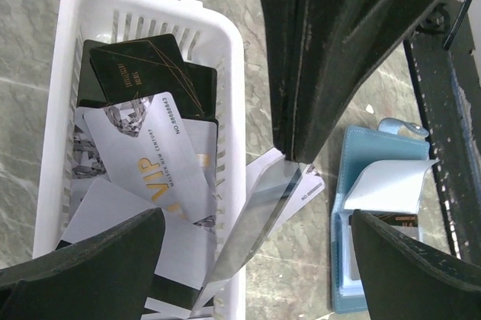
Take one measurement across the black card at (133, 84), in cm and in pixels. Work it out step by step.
True size ≈ 5.4 cm
Edges: (103, 90), (188, 75)
Apparent size = √((188 - 103)² + (90 - 75)²) = 86 px
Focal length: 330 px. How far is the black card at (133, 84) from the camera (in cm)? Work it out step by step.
Depth = focal length · true size / apparent size = 330 · 5.4 / 86 = 20.7 cm
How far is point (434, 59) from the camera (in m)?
0.384
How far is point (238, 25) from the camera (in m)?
0.272
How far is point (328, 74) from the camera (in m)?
0.080
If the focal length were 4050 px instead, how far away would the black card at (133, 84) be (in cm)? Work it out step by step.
Depth = focal length · true size / apparent size = 4050 · 5.4 / 86 = 254.3 cm
